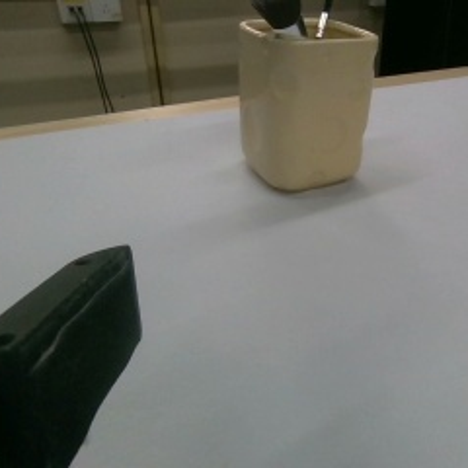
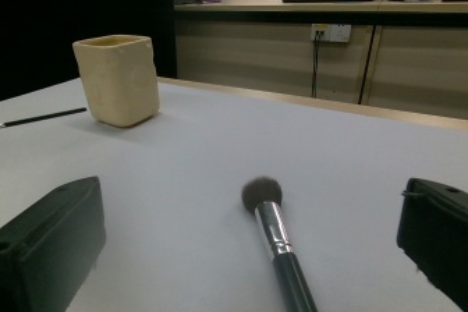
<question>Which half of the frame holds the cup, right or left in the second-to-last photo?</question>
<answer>right</answer>
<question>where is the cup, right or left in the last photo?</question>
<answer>left</answer>
